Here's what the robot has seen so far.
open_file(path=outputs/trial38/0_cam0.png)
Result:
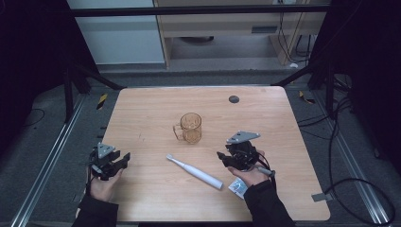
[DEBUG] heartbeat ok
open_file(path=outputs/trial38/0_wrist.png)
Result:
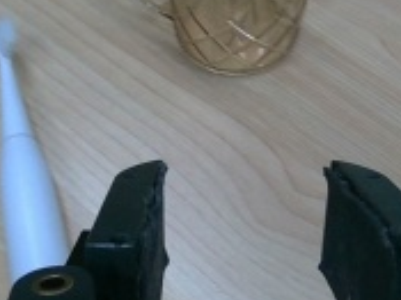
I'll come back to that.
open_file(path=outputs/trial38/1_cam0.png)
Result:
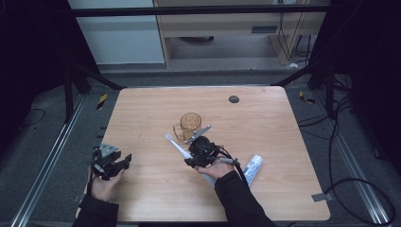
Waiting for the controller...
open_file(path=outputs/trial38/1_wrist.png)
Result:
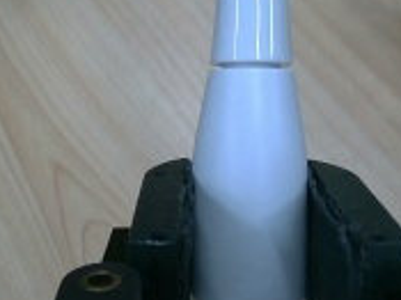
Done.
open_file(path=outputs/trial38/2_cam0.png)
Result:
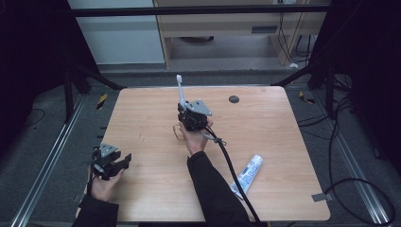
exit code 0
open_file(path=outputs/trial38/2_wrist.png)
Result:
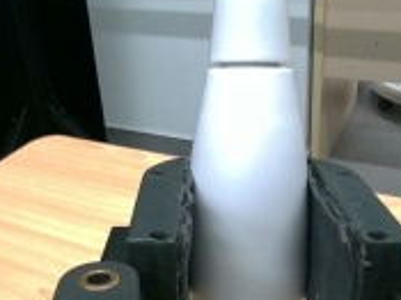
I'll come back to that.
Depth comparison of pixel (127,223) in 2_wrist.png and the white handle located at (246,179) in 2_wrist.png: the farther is pixel (127,223) in 2_wrist.png.
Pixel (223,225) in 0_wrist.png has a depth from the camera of 226mm.
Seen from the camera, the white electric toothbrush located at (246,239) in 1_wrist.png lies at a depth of 88mm.
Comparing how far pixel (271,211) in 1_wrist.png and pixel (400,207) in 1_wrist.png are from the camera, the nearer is pixel (271,211) in 1_wrist.png.
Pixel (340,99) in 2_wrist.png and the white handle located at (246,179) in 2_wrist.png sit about 1662mm from each other.
